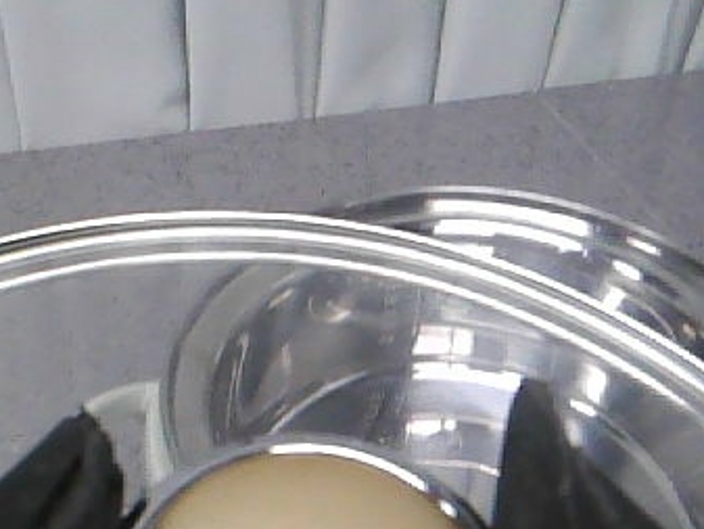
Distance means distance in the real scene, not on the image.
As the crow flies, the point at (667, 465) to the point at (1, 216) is 52.6 cm.
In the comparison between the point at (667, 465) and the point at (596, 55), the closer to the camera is the point at (667, 465).
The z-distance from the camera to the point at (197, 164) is 69.9 cm.
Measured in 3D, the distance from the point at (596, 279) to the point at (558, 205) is 3.6 cm.
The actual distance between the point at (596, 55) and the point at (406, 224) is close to 42.7 cm.
